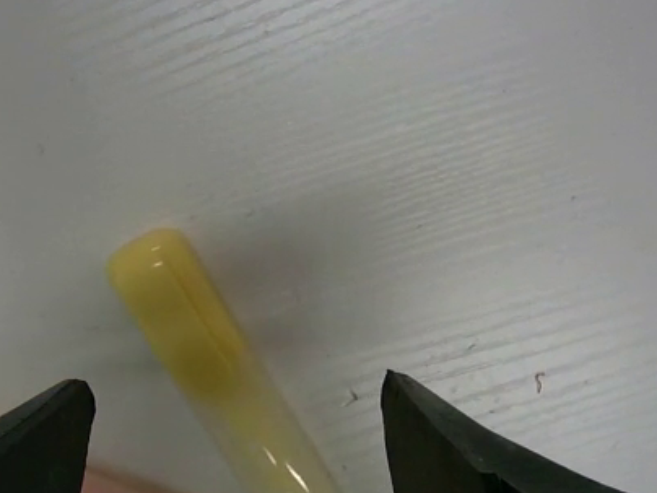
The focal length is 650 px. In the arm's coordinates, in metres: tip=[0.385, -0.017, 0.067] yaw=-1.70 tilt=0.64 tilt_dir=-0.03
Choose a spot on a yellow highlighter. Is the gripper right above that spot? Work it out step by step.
Yellow highlighter: pixel (160, 277)
Where the gripper would land: (249, 345)
Error right in the image ≈ -0.023 m
Error up in the image ≈ 0.021 m
Image right, in the arm's axes = (cos(yaw), sin(yaw)) = (cos(-1.70), sin(-1.70)) = (-0.129, -0.992)
Image up, in the arm's axes = (-sin(yaw), cos(yaw)) = (0.992, -0.129)
Move = error right · image right + error up · image up = -0.023 · (-0.129, -0.992) + 0.021 · (0.992, -0.129) = (0.024, 0.020) m
New position = tip + move = (0.385, -0.017) + (0.024, 0.020) = (0.409, 0.003) m
Distance to move = √(0.024² + 0.020²) = 0.031 m
Lined up (within 0.02 m)? 0.031 ≥ 0.02, so no
